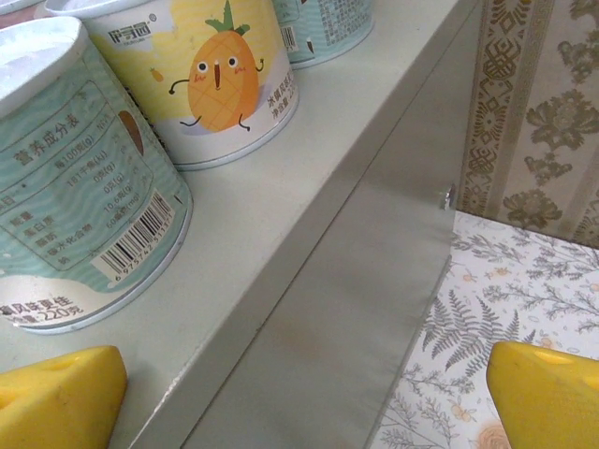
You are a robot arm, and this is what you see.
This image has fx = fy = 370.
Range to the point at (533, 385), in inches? 3.0 inches
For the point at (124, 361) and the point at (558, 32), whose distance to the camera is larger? The point at (558, 32)
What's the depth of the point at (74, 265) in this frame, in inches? 3.8 inches
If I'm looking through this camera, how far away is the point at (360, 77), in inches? 6.4 inches
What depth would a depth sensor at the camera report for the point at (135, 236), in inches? 4.2 inches
